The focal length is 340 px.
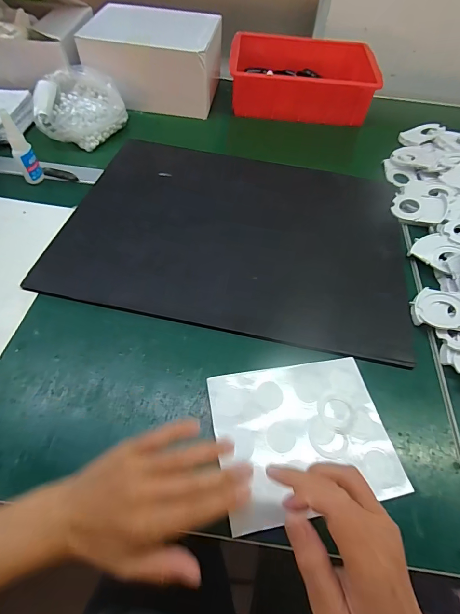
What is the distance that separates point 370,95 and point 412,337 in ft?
1.621

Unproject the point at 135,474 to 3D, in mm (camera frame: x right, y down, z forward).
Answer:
(-72, 127, 255)

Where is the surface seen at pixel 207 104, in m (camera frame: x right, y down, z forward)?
(-0.045, -0.401, 0.664)

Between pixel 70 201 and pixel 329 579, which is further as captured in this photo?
pixel 70 201

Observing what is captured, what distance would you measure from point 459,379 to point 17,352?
0.500 m

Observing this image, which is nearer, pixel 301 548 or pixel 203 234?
pixel 301 548

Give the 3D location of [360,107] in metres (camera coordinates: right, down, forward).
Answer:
(0.257, -0.391, 0.660)

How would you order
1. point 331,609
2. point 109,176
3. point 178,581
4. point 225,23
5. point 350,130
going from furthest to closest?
1. point 225,23
2. point 350,130
3. point 109,176
4. point 178,581
5. point 331,609

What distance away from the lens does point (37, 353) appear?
0.377 m

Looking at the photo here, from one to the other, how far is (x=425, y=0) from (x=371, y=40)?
139mm

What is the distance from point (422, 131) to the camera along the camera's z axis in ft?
2.179

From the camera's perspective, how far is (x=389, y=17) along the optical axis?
90.9 centimetres

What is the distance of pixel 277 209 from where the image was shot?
532 millimetres

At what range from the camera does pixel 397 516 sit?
0.994 feet

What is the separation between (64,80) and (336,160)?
561mm

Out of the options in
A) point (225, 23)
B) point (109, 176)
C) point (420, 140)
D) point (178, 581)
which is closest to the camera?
point (178, 581)

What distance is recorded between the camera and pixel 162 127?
70.9 centimetres

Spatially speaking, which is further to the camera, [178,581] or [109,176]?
[109,176]

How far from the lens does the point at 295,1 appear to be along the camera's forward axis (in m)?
1.578

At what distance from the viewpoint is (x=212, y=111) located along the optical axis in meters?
0.733

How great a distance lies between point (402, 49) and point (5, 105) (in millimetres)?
1035

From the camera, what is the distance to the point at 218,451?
26.6 cm

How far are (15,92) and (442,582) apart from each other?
1.329 m
